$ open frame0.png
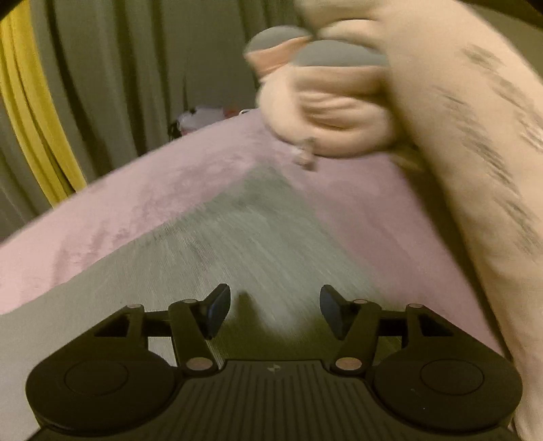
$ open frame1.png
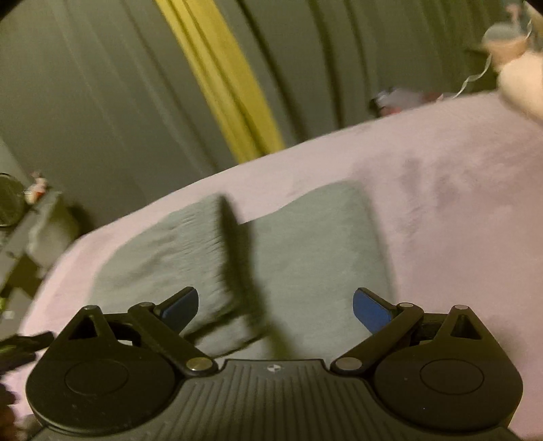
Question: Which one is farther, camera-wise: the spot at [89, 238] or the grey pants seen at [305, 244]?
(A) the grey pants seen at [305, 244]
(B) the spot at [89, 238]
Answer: B

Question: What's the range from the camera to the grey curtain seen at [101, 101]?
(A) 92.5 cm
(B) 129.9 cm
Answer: A

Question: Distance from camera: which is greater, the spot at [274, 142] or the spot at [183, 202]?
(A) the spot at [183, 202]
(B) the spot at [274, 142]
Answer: B

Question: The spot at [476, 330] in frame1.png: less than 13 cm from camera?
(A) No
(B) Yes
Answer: B

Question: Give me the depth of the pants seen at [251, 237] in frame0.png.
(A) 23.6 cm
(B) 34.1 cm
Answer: A

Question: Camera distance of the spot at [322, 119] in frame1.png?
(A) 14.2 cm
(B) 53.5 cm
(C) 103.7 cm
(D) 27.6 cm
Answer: C

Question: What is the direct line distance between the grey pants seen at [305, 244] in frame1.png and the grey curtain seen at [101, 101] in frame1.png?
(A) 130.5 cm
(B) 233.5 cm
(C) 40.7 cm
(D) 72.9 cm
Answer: A

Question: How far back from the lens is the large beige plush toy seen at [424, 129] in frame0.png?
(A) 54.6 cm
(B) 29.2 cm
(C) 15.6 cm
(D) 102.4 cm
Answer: C

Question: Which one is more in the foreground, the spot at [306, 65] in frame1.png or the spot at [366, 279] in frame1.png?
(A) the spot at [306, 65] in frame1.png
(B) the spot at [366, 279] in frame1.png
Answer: B

